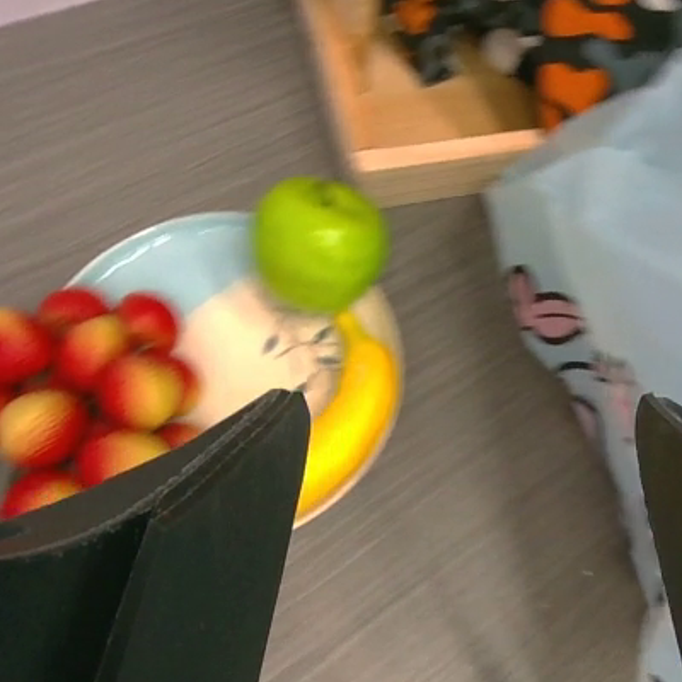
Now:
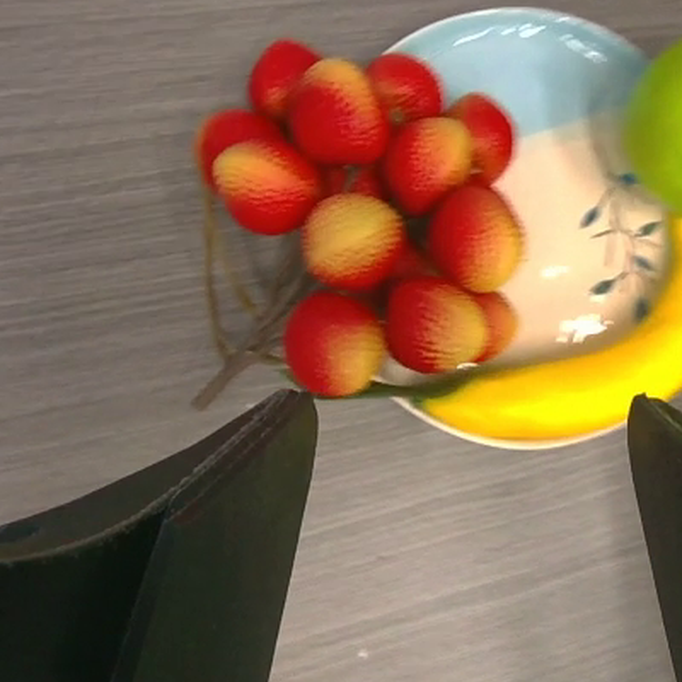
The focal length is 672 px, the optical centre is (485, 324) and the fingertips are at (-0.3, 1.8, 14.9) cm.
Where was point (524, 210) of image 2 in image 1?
[207, 359]
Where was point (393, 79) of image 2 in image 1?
[54, 308]
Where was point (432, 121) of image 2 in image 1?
[84, 324]
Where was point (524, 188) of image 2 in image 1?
[204, 343]
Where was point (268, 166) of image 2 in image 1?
out of view
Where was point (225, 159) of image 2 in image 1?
out of view
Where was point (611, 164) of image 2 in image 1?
[274, 301]
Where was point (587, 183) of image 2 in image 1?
[258, 321]
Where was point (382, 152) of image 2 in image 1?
[49, 359]
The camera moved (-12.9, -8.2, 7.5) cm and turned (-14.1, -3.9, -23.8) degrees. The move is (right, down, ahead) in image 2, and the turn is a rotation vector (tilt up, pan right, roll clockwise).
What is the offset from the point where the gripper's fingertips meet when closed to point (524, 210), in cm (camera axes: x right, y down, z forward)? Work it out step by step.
Match in image 1: (207, 359)
Lens distortion: small
Without the rotation = (207, 359) rotated by (14.1, 3.9, 23.8) degrees = (293, 89)
Disparity in x = 293 - 524 = -231 px
Pixels from centre = 293 - 485 = -192 px
Depth = (focal length * move right - pixels from centre * move ahead) / disparity = (672 * (-12.9) - (-192) * 7.5) / (-231) = (-8668.8 - (-1440)) / (-231) = -7228.8 / (-231) = 31.3 cm
Right of the camera = (x - centre x) * depth / focal length = (524 - 485) * 31.3 / 672 = 1.8 cm
Down from the camera = (y - centre y) * depth / focal length = (210 - 324) * 31.3 / 672 = -5.3 cm
From the fingertips = (right, down, depth) - fingertips = (1.8, -5.3, 31.3) - (-0.3, 1.8, 14.9) = (2.1, -7.1, 16.4) cm
Is that point where the fingertips would close? no
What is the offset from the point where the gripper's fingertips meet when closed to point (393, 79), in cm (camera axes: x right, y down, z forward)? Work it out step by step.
Match in image 1: (54, 308)
Lens distortion: small
Without the rotation = (54, 308) rotated by (14.1, 3.9, 23.8) degrees = (166, -25)
Disparity in x = 166 - 393 = -227 px
Pixels from centre = 166 - 485 = -319 px
Depth = (focal length * move right - pixels from centre * move ahead) / disparity = (672 * (-12.9) - (-319) * 7.5) / (-227) = (-8668.8 - (-2392.5)) / (-227) = -6276.3 / (-227) = 27.6 cm
Right of the camera = (x - centre x) * depth / focal length = (393 - 485) * 27.6 / 672 = -3.8 cm
Down from the camera = (y - centre y) * depth / focal length = (79 - 324) * 27.6 / 672 = -10.1 cm
From the fingertips = (right, down, depth) - fingertips = (-3.8, -10.1, 27.6) - (-0.3, 1.8, 14.9) = (-3.5, -11.9, 12.7) cm
Is that point where the fingertips would close? no
